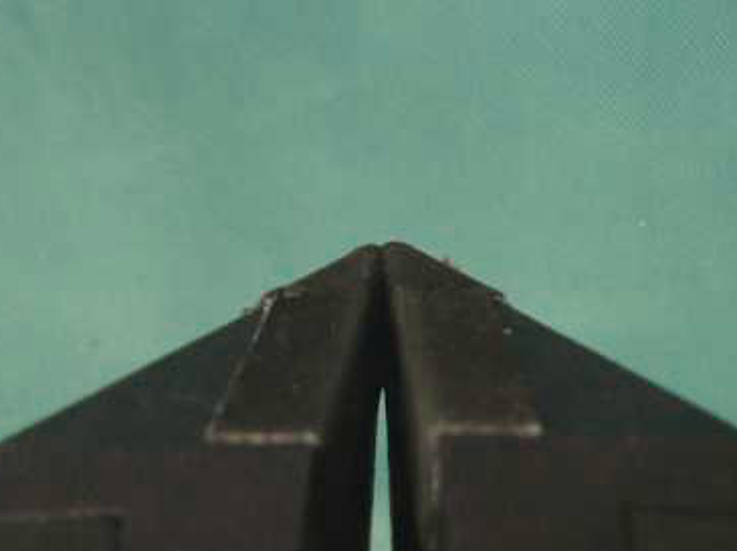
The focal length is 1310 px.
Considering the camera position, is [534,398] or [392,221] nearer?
[534,398]

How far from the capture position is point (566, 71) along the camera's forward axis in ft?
0.85

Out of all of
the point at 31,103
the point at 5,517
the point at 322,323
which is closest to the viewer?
the point at 5,517

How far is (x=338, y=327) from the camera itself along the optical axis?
116mm

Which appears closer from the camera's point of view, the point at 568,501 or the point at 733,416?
the point at 568,501

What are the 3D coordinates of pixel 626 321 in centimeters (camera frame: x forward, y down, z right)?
(26.9, 0.9, 5.3)

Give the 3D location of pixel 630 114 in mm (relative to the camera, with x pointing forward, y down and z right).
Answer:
(262, -32, 53)

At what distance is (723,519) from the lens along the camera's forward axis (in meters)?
0.08

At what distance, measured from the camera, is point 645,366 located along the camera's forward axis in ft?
0.89

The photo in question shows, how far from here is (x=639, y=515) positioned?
8.3 centimetres

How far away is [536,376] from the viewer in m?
0.10

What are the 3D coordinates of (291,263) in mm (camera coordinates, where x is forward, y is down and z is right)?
(261, -2, -15)

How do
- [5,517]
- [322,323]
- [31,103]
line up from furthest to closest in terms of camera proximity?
[31,103] > [322,323] > [5,517]

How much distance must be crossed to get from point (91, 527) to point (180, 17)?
0.18m

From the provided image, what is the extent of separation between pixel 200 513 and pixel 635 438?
0.100ft

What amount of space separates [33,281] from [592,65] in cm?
11.8

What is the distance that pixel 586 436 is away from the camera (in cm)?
9.1

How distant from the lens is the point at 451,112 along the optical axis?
25.9 cm

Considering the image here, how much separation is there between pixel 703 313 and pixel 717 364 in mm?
11

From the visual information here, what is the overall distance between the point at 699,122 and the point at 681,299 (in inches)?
1.44

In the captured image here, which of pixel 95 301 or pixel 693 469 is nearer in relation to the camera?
pixel 693 469

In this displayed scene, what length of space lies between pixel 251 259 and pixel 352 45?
1.84 inches

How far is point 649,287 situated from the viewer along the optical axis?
0.27 metres
